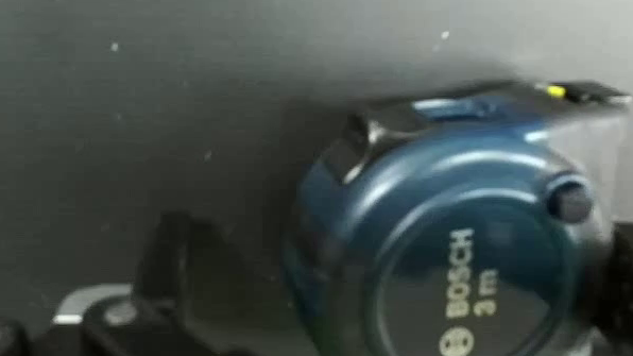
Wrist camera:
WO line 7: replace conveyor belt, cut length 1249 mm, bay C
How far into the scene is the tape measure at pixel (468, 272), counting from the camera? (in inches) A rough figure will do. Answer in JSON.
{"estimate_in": 6}
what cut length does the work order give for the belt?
The belt's cut length is 1249 mm.
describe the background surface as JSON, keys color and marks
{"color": "grey", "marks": "a few small light specks"}
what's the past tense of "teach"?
taught
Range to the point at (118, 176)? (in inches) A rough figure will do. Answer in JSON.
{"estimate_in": 6}
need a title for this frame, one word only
Tape
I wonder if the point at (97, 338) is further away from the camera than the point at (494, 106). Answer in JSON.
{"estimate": false}
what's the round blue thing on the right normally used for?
measuring lengths
